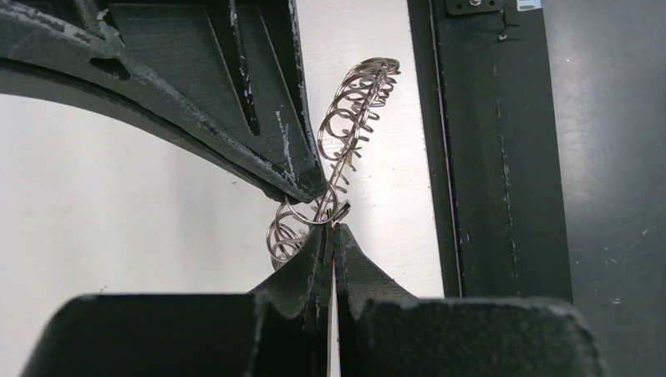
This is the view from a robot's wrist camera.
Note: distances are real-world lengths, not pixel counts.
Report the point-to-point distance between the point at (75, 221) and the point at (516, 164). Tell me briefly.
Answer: 21.2 inches or so.
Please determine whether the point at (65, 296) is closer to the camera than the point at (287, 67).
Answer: no
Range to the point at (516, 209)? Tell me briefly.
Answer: The depth is 16.8 inches.
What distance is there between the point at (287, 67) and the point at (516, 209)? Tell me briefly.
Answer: Estimated: 14.9 inches.
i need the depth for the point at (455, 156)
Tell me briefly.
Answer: The depth is 17.0 inches.
